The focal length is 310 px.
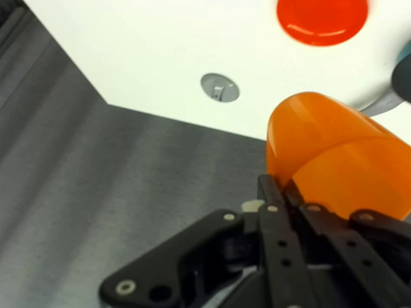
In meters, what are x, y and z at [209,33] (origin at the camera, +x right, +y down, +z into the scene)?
(0.005, -0.172, 0.449)

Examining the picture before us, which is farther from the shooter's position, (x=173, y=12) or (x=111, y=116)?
(x=111, y=116)

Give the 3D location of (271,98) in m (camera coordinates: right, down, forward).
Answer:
(0.111, -0.095, 0.531)

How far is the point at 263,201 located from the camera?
0.468ft

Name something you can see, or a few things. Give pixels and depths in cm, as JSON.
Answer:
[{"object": "cup", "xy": [320, 123], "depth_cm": 15.9}, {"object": "red lid", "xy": [322, 22], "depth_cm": 34.4}]

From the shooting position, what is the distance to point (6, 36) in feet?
5.186

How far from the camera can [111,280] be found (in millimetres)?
90

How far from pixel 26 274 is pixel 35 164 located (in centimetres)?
41.4

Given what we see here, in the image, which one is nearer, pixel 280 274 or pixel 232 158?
pixel 280 274

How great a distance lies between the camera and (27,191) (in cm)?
124.2

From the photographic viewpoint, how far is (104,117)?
1302mm

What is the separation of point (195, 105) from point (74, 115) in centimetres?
86.8

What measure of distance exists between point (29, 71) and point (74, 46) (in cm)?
103.5

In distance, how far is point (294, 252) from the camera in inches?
3.67

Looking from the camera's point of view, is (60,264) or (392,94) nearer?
(392,94)

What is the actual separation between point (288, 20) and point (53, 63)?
1390 mm

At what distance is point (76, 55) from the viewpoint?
2.134 feet

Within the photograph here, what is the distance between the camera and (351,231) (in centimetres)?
10.4
